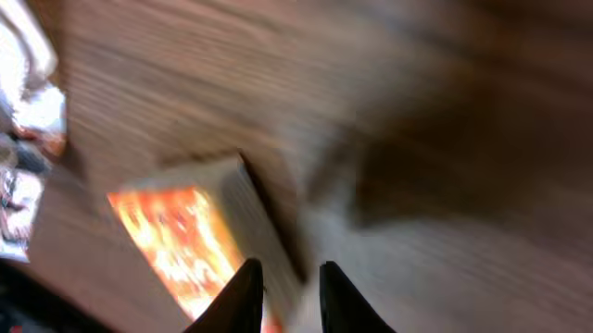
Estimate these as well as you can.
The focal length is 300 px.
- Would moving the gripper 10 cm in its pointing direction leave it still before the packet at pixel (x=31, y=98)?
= No
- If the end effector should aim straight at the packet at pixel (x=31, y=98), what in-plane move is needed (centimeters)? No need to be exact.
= left 11, up 4
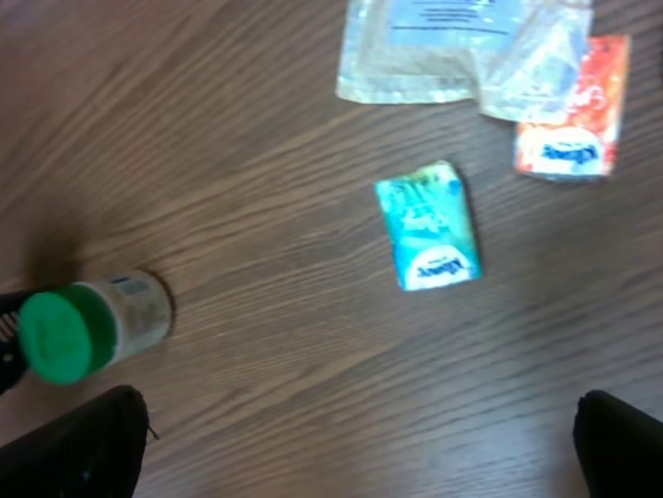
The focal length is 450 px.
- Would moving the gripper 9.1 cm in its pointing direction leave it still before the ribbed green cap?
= Yes
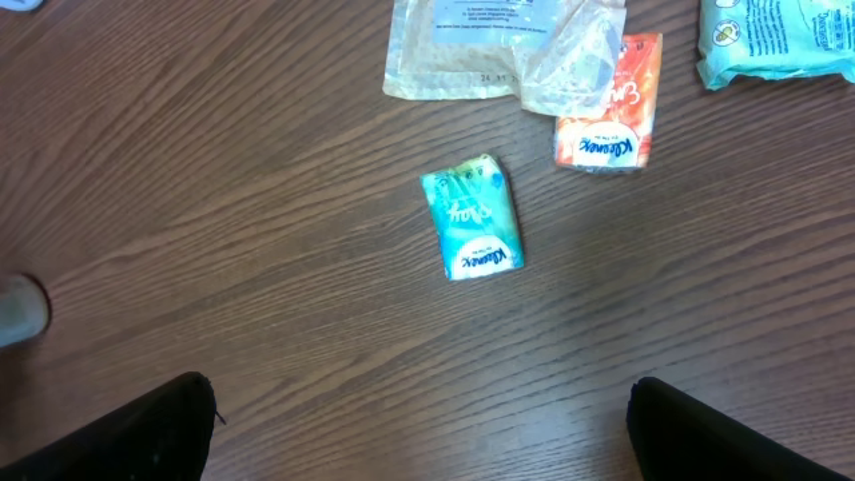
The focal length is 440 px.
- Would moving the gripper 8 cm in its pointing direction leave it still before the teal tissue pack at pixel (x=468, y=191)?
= Yes
